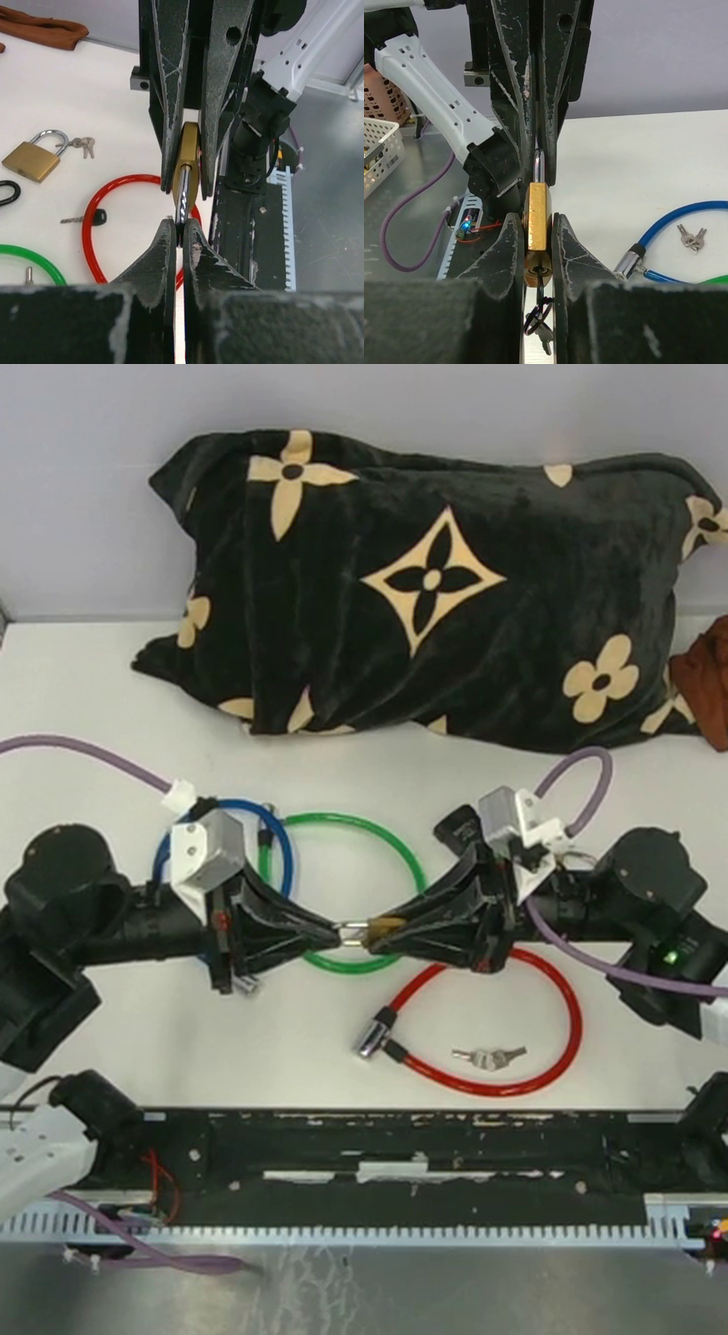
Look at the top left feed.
> Estimate how much forward motion is left before the fingertips come level with the silver shackle at (182,198). In cm, please. Answer in a sentence.
For the fingertips to be even with the silver shackle at (182,198), the arm must advance 0.7 cm.
